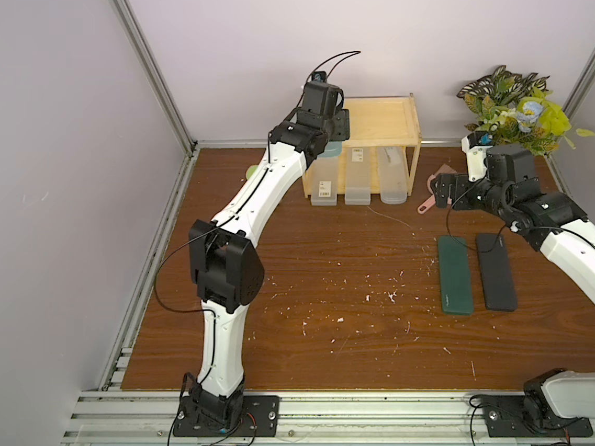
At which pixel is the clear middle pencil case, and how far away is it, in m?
(357, 161), 1.134 m
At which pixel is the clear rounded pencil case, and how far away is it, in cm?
(392, 161), 114.6 cm
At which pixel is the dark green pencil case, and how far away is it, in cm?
(455, 271), 94.7 cm
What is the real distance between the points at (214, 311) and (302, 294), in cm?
36.2
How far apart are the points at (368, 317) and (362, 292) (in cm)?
6.0
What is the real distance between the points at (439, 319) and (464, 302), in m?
0.069
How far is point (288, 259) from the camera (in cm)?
98.4
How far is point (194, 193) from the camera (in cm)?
113.4
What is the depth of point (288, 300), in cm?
91.1
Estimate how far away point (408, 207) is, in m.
1.075
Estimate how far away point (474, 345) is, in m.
0.838
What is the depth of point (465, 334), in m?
0.850
